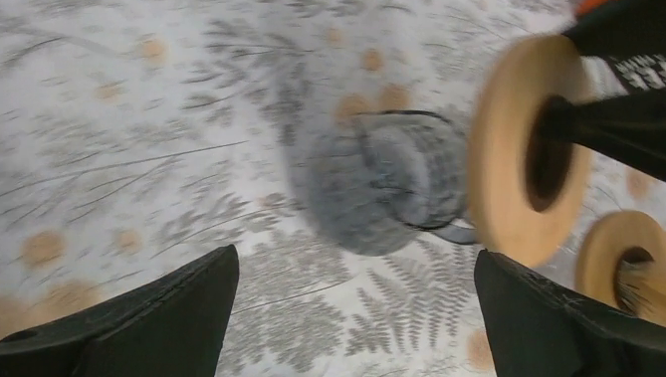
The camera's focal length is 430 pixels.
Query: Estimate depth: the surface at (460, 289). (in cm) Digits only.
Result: 37.6
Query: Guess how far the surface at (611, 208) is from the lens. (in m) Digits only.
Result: 0.461
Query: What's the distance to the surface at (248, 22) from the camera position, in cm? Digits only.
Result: 33.5
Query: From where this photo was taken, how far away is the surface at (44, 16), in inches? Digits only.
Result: 11.3
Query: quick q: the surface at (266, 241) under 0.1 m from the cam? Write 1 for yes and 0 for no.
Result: 0
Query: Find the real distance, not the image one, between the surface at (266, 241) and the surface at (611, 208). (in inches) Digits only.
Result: 15.4
